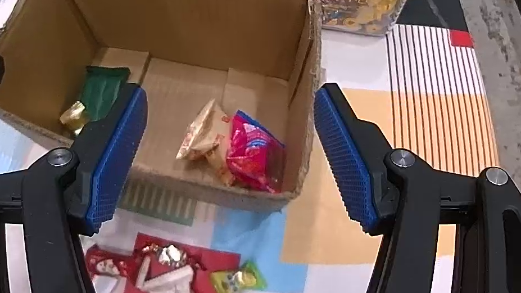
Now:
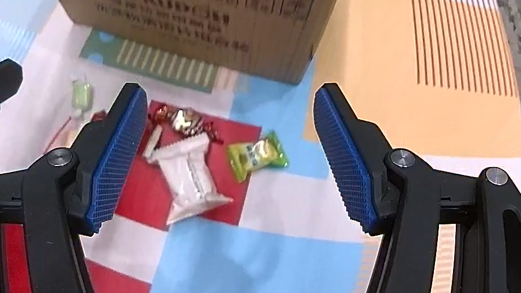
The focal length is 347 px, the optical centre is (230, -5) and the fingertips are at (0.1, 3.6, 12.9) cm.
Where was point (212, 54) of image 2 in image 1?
[190, 186]
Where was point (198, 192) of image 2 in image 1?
out of view
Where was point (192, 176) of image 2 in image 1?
out of view
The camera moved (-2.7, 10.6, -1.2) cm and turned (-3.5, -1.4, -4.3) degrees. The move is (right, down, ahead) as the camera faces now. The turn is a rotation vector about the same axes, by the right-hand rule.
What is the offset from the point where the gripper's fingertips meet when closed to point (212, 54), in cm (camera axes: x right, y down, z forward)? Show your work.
Match in image 1: (190, 186)
Lens distortion: too large to triangulate
Depth ≈ 28.5 cm
Right of the camera = (x − centre x) × depth ÷ focal length = (212 − 230) × 28.5 ÷ 347 = -1.5 cm
Down from the camera = (y − centre y) × depth ÷ focal length = (54 − (-5)) × 28.5 ÷ 347 = 4.8 cm
From the fingertips = (right, down, depth) − fingertips = (-1.5, 4.8, 28.5) − (0.1, 3.6, 12.9) = (-1.6, 1.2, 15.6) cm
Would the fingertips close on that exact spot? no
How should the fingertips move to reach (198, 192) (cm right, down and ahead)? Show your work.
Match in image 1: out of view, so can't triangulate
Depth ≈ 21.1 cm
Right of the camera ≈ -2.2 cm
Down from the camera ≈ 13.6 cm
From the fingertips = (right, down, depth) − fingertips = (-2.2, 13.6, 21.1) − (0.1, 3.6, 12.9) = (-2.3, 10.0, 8.2) cm
Would the fingertips close on that exact spot? no
